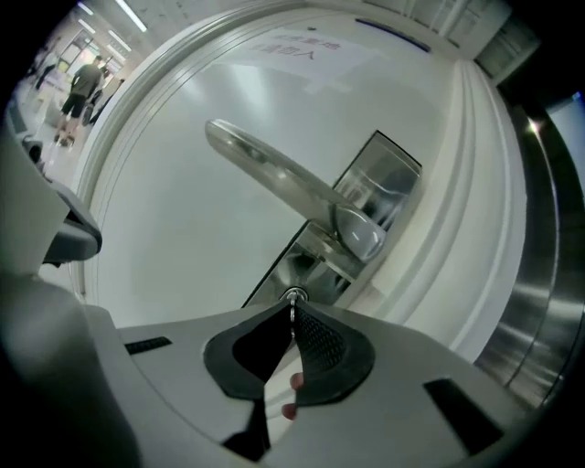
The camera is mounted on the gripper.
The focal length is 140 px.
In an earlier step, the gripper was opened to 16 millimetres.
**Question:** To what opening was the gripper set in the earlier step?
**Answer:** The gripper was set to an opening of 16 millimetres.

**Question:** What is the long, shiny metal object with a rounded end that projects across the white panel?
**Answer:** A door handle

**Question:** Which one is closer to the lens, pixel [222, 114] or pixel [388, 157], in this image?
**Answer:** That's pixel [388, 157].

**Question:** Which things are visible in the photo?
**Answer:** The photo shows a white door with a metal handle and backplate, a gripper with dark tips, a sheet with printed characters, and people in the background.

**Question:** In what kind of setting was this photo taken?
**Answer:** The photo was taken indoors, in a brightly lit space with ceiling lights.

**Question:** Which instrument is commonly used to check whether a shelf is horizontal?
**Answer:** A spirit level

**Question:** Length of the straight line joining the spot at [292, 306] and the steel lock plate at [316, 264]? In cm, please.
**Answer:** They're about 4.2 cm apart.

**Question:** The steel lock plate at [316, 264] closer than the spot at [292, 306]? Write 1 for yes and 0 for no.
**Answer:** 0

